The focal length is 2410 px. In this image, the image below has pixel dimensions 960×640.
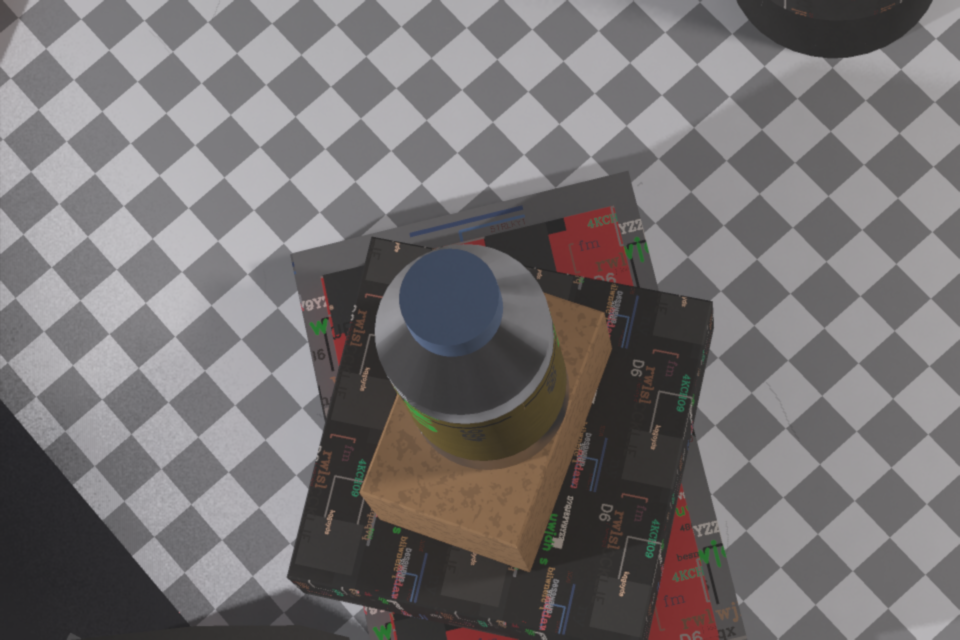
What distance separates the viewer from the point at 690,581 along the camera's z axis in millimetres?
893

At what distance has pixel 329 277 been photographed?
940mm

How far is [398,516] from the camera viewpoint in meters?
0.85

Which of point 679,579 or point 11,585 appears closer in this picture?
point 679,579

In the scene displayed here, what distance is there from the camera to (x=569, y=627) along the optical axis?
856mm

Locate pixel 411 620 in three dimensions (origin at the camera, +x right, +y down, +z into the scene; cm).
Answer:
(-2.6, 11.2, 90.1)

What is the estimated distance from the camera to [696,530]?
35.88 inches

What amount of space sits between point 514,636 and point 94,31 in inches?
12.65

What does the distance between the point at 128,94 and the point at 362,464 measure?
21.9 cm

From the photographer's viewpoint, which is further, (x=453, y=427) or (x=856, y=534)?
(x=856, y=534)

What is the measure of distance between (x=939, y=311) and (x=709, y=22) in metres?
0.15

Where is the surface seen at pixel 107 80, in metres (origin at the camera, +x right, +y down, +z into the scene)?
(-0.156, -0.100, 1.008)

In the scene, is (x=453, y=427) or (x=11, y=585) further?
(x=11, y=585)

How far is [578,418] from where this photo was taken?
2.807 feet

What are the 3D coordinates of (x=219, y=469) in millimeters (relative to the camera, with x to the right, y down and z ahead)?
(-103, 59, 958)

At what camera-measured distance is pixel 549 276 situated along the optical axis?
2.924 feet

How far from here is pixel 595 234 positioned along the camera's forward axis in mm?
933

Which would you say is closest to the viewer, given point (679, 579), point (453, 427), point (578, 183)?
point (453, 427)

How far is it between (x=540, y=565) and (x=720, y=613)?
0.08 meters

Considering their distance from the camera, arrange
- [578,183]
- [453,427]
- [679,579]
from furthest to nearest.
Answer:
[578,183] > [679,579] > [453,427]

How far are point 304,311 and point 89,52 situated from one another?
157 mm

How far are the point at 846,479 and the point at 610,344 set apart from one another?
12.2 cm

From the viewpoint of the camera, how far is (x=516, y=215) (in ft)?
3.12
